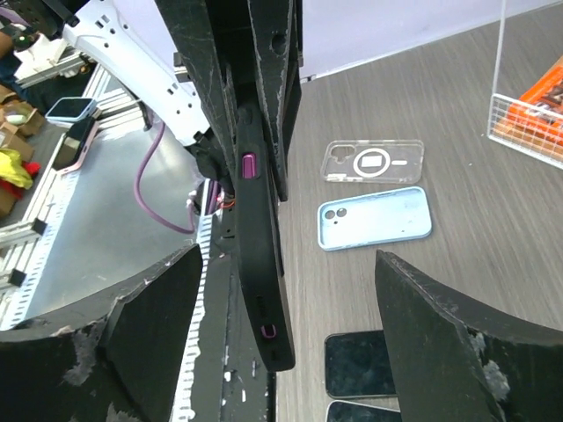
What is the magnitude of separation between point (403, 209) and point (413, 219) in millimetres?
21

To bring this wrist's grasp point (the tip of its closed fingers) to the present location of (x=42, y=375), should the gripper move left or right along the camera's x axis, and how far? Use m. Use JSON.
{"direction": "left", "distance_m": 0.037}

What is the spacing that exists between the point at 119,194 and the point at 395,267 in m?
0.749

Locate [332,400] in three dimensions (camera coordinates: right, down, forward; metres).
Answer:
(0.057, 0.212, 0.420)

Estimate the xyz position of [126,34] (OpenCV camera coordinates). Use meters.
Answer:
(-0.187, -0.213, 0.463)

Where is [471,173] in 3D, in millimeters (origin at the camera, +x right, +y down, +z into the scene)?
(260, -51, 509)

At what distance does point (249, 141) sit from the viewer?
163 mm

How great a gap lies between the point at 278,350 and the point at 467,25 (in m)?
0.740

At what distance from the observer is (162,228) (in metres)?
0.671

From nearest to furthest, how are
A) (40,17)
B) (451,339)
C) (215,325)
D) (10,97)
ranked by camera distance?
1. (451,339)
2. (40,17)
3. (215,325)
4. (10,97)

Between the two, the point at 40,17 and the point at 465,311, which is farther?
the point at 40,17

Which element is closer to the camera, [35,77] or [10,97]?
[35,77]

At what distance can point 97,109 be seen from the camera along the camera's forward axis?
972 mm

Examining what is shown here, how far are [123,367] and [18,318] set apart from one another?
75.1 centimetres

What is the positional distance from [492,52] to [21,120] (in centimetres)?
308.6

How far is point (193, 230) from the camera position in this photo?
63.7 cm

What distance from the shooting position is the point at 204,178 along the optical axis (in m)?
0.702

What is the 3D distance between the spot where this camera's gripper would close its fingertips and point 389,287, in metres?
0.044

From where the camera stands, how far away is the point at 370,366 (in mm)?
420

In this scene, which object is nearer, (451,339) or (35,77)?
(451,339)

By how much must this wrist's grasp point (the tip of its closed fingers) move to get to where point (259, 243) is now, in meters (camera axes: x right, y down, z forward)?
(-0.009, -0.007, -0.027)

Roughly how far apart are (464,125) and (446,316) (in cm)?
55.4

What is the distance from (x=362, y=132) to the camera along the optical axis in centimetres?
62.5

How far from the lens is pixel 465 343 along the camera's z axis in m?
0.067

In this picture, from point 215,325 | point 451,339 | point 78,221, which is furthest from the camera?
point 78,221

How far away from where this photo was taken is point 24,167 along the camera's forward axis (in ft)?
8.028

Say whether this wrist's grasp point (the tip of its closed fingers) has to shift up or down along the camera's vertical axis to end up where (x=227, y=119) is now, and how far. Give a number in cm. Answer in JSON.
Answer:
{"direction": "up", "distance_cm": 6.3}
